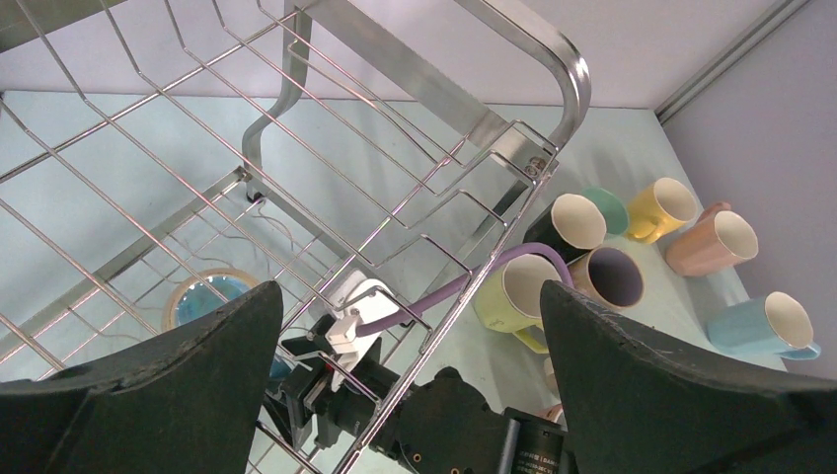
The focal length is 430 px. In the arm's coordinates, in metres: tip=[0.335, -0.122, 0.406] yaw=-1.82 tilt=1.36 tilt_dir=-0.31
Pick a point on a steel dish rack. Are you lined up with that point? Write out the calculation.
Steel dish rack: pixel (309, 241)
Where the gripper would land if lowered straight down: (351, 370)
Gap right in the picture ~ -0.041 m
Gap up in the picture ~ 0.203 m
Picture right, in the arm's axes = (cos(yaw), sin(yaw)) = (cos(-1.82), sin(-1.82)) = (-0.247, -0.969)
Picture up, in the arm's axes = (-sin(yaw), cos(yaw)) = (0.969, -0.247)
Move = gap right * picture right + gap up * picture up = -0.041 * (-0.247, -0.969) + 0.203 * (0.969, -0.247) = (0.207, -0.010) m
New position = tip + move = (0.335, -0.122) + (0.207, -0.010) = (0.542, -0.132) m
Length of the move = sqrt(0.207**2 + (-0.010)**2) = 0.207 m
Lined up (within 0.02 m)? 0.207 >= 0.02, so no
